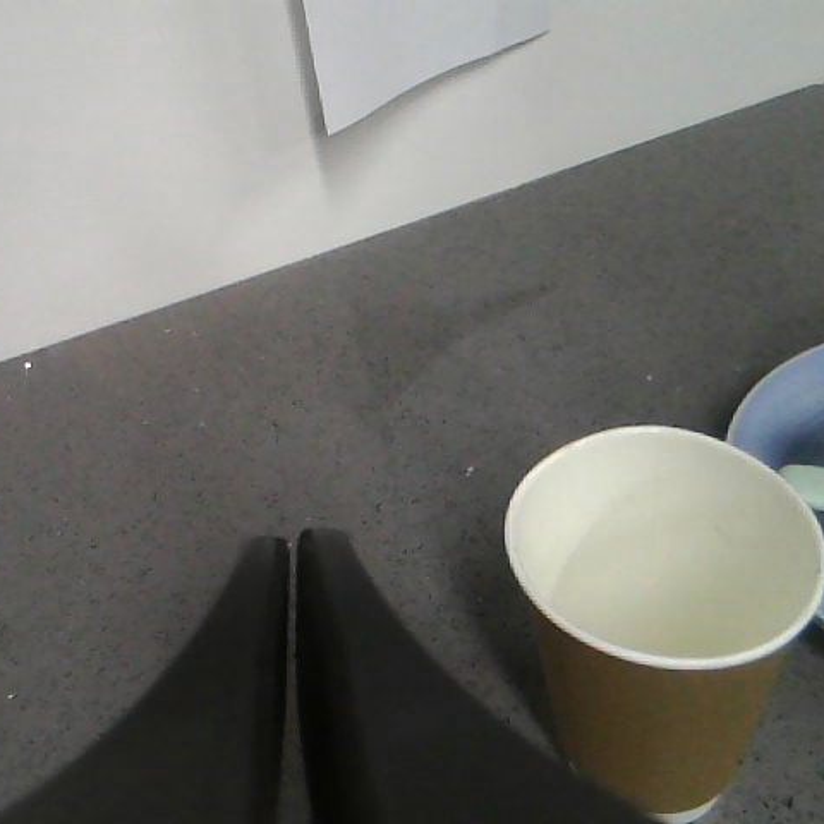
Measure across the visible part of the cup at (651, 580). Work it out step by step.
Physical size ~ 12.5 cm
Edges: (566, 754), (719, 441)
Size in pixels = sqrt((719 - 566)**2 + (754 - 441)**2) = 348 px
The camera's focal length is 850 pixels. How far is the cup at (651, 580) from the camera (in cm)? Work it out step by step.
Depth = focal length * physical size / size in pixels = 850 * 12.5 / 348 = 30.5 cm
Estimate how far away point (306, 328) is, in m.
0.576
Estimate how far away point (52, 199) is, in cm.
58.6
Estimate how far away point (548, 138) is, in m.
0.654
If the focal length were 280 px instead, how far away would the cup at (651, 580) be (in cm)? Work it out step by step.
Depth = focal length * physical size / size in pixels = 280 * 12.5 / 348 = 10.1 cm
